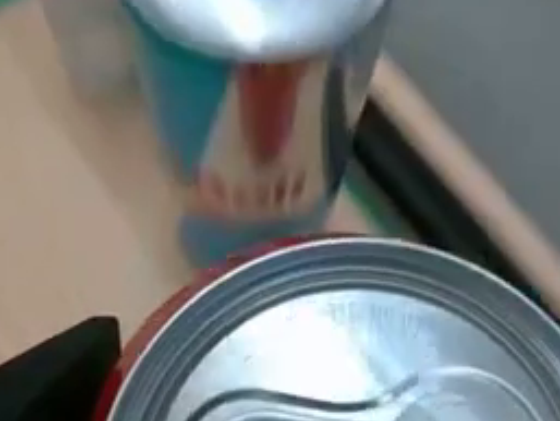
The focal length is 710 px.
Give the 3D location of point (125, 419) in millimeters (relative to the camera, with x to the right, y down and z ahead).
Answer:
(-17, 23, 75)

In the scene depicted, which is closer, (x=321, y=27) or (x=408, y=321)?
(x=408, y=321)

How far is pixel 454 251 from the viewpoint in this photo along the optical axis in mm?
269

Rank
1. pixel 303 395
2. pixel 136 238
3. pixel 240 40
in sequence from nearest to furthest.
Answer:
pixel 303 395
pixel 240 40
pixel 136 238

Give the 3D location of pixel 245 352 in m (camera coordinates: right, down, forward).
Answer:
(-0.004, 0.016, 0.079)

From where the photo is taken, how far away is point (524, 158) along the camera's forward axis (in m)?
1.225

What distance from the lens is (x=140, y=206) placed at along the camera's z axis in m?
0.235

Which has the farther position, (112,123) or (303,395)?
(112,123)

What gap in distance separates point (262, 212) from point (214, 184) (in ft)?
0.048

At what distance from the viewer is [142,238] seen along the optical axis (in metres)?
0.229

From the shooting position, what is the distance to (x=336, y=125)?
0.146 m

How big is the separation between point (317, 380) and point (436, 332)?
0.58 inches

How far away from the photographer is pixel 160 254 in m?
0.227

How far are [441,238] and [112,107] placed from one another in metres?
0.132

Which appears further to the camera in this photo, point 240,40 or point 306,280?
point 240,40

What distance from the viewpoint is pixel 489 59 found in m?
1.315

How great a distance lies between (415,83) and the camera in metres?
1.291

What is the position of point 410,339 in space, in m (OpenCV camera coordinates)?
(0.015, 0.015, 0.079)

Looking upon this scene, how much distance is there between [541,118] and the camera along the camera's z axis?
4.130 feet

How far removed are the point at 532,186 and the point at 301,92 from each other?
115.6 centimetres

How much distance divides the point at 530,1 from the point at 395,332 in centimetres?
143.9

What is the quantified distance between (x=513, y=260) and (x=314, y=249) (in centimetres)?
21.1

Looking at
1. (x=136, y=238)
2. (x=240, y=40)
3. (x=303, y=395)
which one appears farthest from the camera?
(x=136, y=238)
